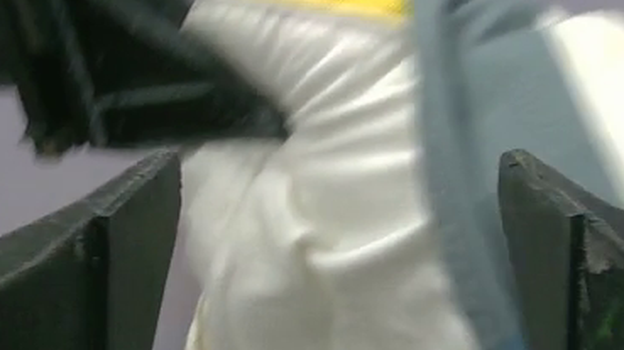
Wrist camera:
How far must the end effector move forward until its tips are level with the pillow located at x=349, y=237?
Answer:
~1.9 cm
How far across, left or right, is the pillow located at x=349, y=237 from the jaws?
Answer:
0.3 cm right
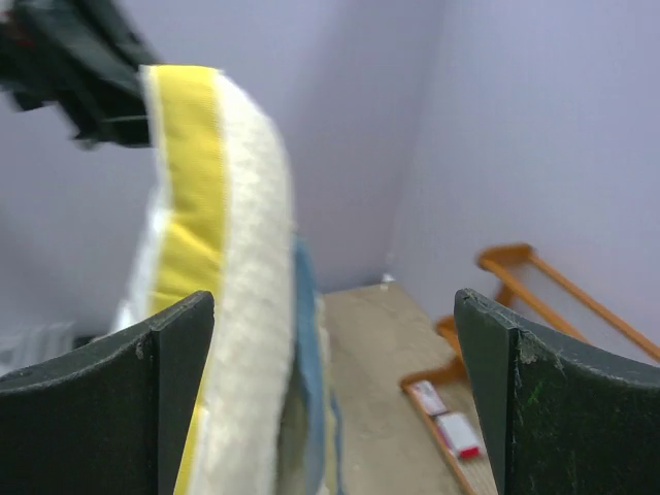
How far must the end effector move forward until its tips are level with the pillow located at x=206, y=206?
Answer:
~7.8 cm
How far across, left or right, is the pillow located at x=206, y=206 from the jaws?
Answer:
7.0 cm left
